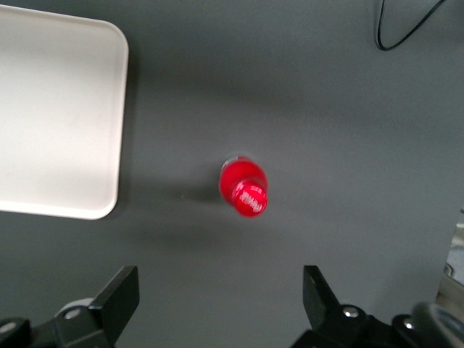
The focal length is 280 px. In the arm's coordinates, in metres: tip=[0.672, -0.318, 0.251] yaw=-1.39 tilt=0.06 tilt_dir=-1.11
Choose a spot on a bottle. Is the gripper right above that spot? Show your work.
Bottle: pixel (242, 179)
Spot straight below the gripper: (218, 193)
Gap right in the image: about 0.022 m
Gap up in the image: about 0.039 m
Image right, in the arm's axes = (cos(yaw), sin(yaw)) = (cos(-1.39), sin(-1.39)) = (0.180, -0.984)
Image up, in the arm's axes = (-sin(yaw), cos(yaw)) = (0.984, 0.180)
Move = gap right * image right + gap up * image up = 0.022 * (0.180, -0.984) + 0.039 * (0.984, 0.180) = (0.042, -0.015) m
Goal = tip + move = (0.672, -0.318) + (0.042, -0.015) = (0.714, -0.333) m
Length of the move = sqrt(0.042^2 + (-0.015)^2) = 0.045 m
Lined up (within 0.02 m)? 0.045 >= 0.02, so no
